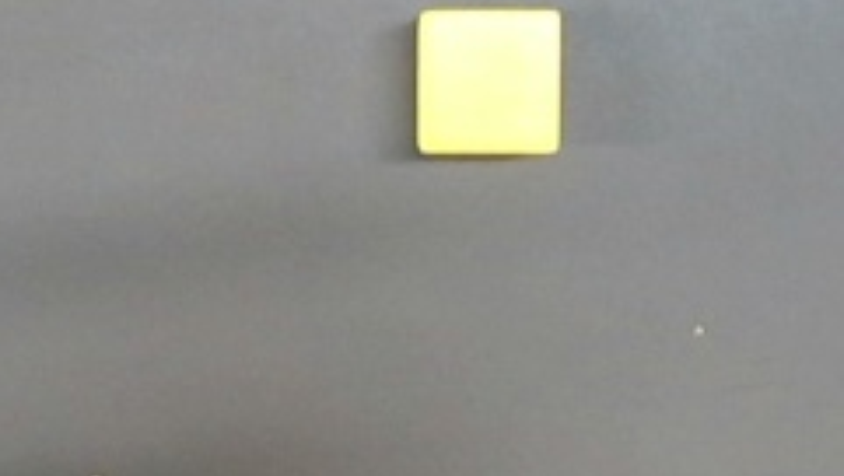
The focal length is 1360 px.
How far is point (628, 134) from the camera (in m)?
0.519
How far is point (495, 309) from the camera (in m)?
0.532
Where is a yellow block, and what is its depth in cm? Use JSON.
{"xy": [492, 85], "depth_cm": 47.1}
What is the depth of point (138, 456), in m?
0.544
